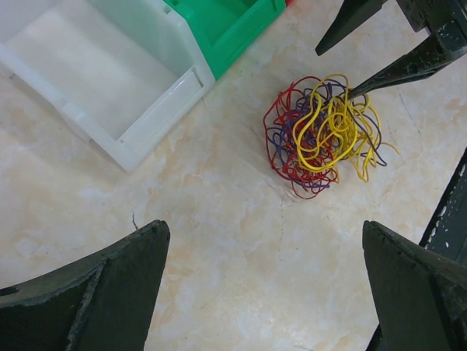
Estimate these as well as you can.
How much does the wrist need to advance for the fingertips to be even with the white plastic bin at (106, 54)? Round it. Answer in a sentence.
The white plastic bin lies ahead of the gripper tips, along the gripper axis, by 23 cm.

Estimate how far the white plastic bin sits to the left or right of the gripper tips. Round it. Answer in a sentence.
Measured sideways from the fingers, the position of the white plastic bin is 16 cm to the left.

